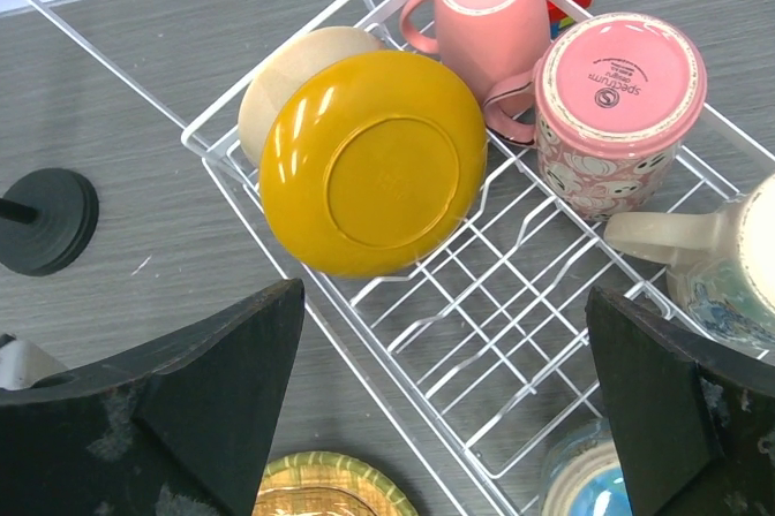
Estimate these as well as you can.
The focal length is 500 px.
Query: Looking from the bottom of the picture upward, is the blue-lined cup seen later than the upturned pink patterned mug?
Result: no
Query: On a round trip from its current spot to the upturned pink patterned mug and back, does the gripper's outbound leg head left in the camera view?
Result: no
